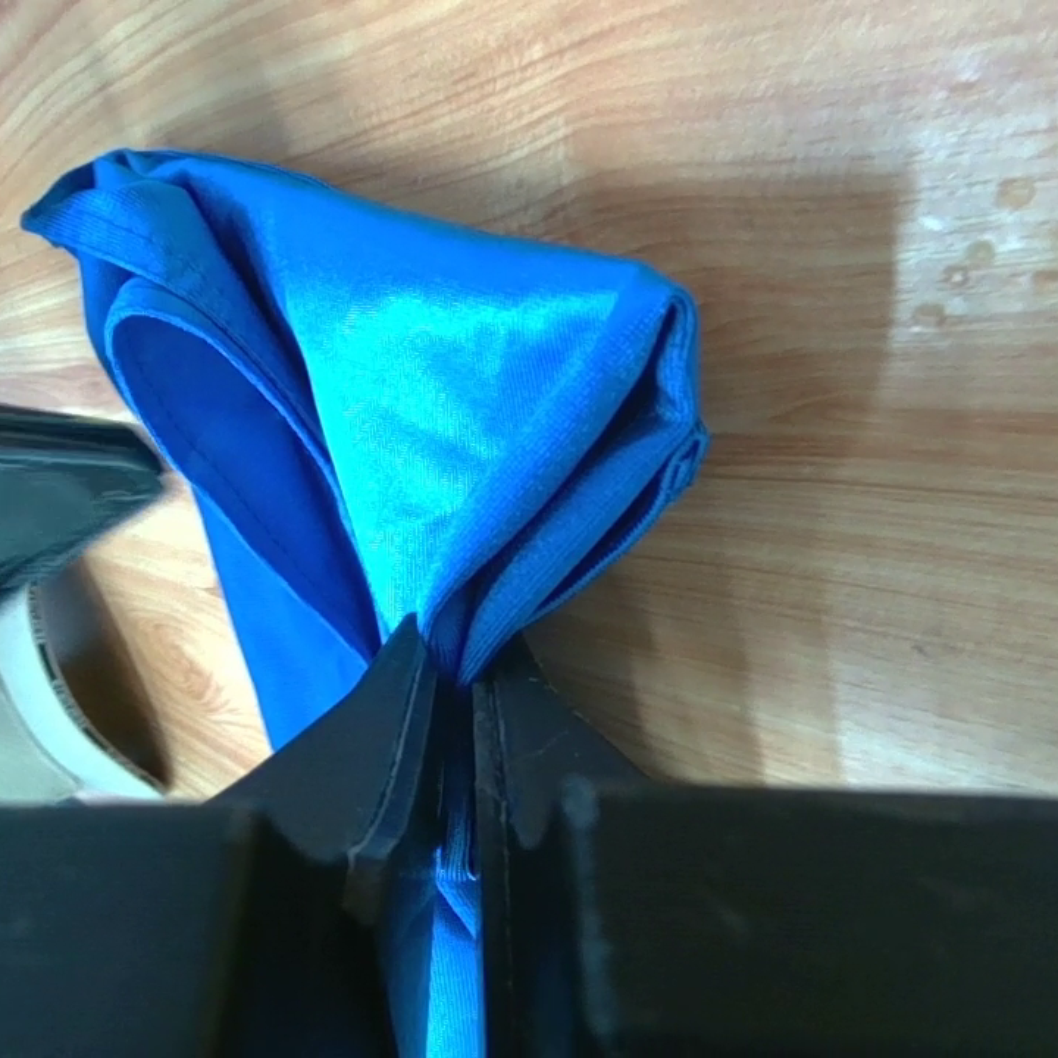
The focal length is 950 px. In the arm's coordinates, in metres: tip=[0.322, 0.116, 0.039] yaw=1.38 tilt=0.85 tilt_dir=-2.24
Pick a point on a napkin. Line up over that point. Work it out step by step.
Napkin: pixel (453, 375)
Spot straight below the gripper: (564, 565)
Gap right in the picture ≈ 0.001 m
Gap up in the picture ≈ 0.043 m
Picture right, in the arm's axes = (cos(yaw), sin(yaw)) = (cos(1.38), sin(1.38)) = (0.190, 0.982)
Picture up, in the arm's axes = (-sin(yaw), cos(yaw)) = (-0.982, 0.190)
Move = gap right × picture right + gap up × picture up = 0.001 × (0.190, 0.982) + 0.043 × (-0.982, 0.190) = (-0.042, 0.009) m
Target = tip + move = (0.322, 0.116) + (-0.042, 0.009) = (0.280, 0.125) m
Distance to move = √((-0.042)² + 0.009²) = 0.043 m
Already lined up (within 0.02 m)? 0.043 ≥ 0.02, so no
